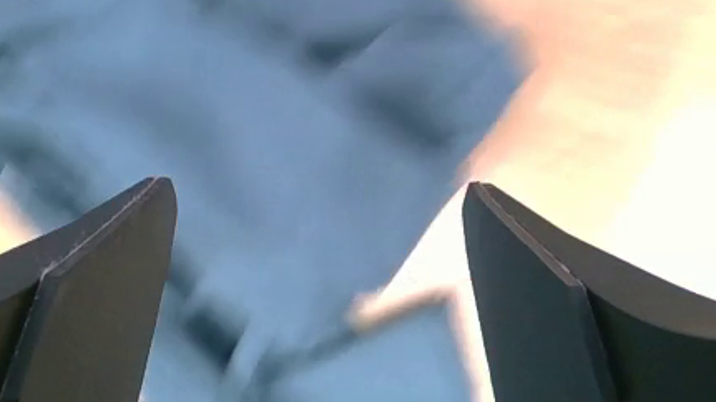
For the cloth near x=115, y=14, what's the left/right correction for the gripper?
(A) 12.4 cm to the right
(B) 12.4 cm to the left
B
Question for the scene: gripper goes 12 cm ahead in its facing direction — is the cloth near x=115, y=14 still beyond it?
(A) No
(B) Yes
B
